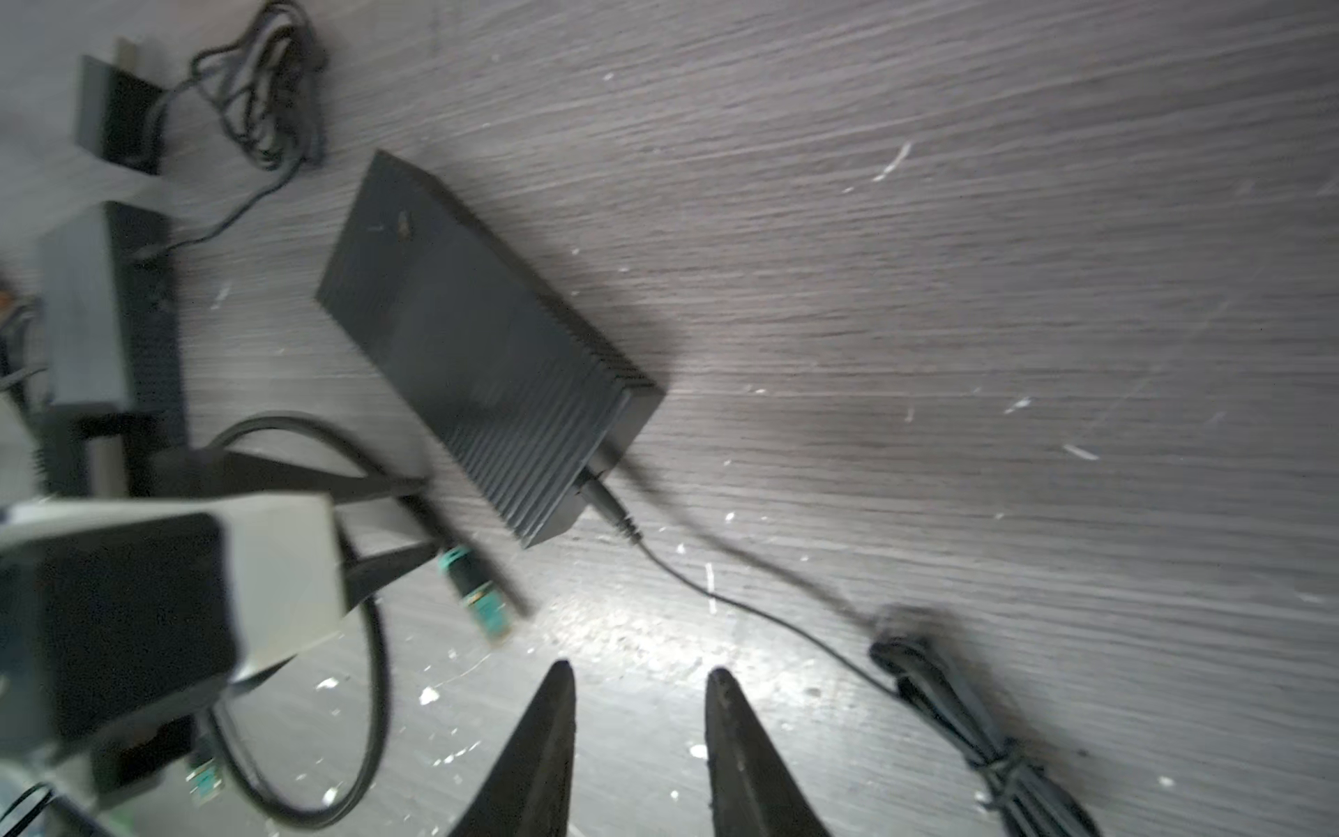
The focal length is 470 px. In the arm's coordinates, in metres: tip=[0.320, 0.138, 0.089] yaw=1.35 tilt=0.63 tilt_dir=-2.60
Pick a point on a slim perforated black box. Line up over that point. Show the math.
Slim perforated black box: at (532, 399)
Going straight down, the gripper lands at: (735, 573)
Error right in the image ≈ -0.061 m
Error up in the image ≈ 0.056 m
Image right, in the arm's axes = (cos(yaw), sin(yaw)) = (cos(1.35), sin(1.35)) = (0.219, 0.976)
Image up, in the arm's axes = (-sin(yaw), cos(yaw)) = (-0.976, 0.219)
Move = error right · image right + error up · image up = -0.061 · (0.219, 0.976) + 0.056 · (-0.976, 0.219) = (-0.068, -0.047) m
New position = tip + move = (0.320, 0.138) + (-0.068, -0.047) = (0.252, 0.091) m
Length of the move = √((-0.068)² + (-0.047)²) = 0.083 m
Already lined up (within 0.02 m)? 0.083 ≥ 0.02, so no
